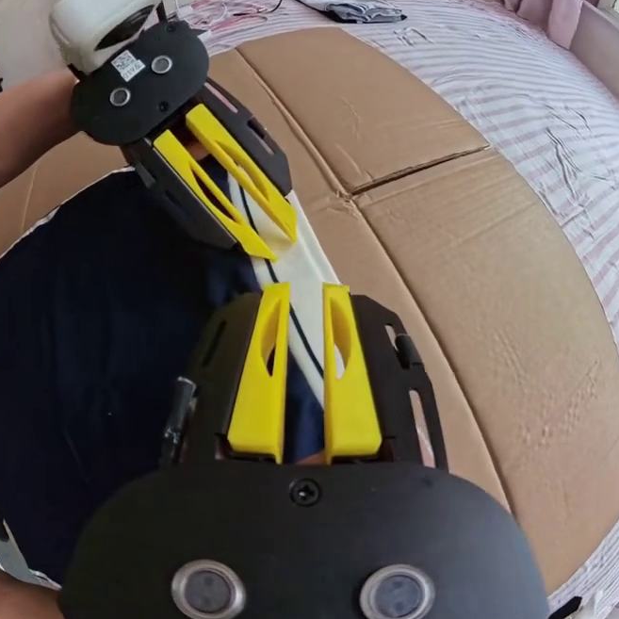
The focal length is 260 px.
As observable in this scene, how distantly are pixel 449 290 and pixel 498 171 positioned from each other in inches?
8.47

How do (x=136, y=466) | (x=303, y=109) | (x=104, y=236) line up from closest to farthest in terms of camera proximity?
(x=136, y=466) → (x=104, y=236) → (x=303, y=109)

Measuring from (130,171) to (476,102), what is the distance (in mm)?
657

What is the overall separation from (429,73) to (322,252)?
54.8 centimetres

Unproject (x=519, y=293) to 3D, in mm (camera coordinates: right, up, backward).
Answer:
(227, 13, -233)

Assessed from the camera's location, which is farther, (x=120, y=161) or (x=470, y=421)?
(x=120, y=161)

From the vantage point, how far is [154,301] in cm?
23.7

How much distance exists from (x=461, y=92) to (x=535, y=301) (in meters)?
0.479

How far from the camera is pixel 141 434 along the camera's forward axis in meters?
0.202

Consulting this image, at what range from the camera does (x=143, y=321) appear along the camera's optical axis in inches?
9.14

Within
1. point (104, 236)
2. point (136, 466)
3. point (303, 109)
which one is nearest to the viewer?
point (136, 466)

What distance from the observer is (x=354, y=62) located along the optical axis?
364mm

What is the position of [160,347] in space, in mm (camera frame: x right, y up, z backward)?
(-139, -37, -225)

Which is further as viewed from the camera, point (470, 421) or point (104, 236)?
point (104, 236)

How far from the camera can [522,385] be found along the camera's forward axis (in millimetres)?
209

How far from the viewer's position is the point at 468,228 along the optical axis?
25.7 cm

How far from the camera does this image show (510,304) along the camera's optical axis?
231 millimetres

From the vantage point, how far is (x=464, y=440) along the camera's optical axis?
0.659 feet

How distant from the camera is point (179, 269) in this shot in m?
0.237

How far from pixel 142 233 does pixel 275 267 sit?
0.553ft

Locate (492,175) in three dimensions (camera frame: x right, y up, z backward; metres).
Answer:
(0.248, 0.175, -0.277)

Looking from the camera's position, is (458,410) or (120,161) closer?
(458,410)

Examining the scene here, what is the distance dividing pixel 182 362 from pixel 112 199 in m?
0.246
